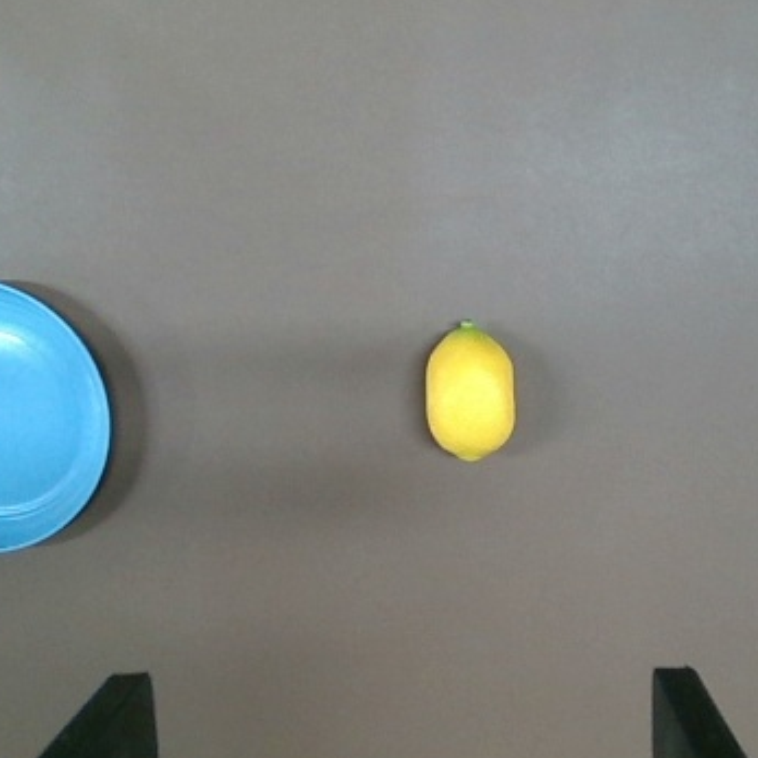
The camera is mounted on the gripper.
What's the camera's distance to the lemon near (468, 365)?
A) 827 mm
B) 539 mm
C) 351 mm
B) 539 mm
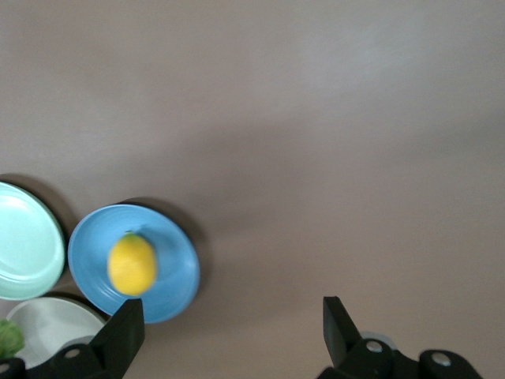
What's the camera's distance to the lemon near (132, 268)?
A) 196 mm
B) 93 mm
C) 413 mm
C) 413 mm
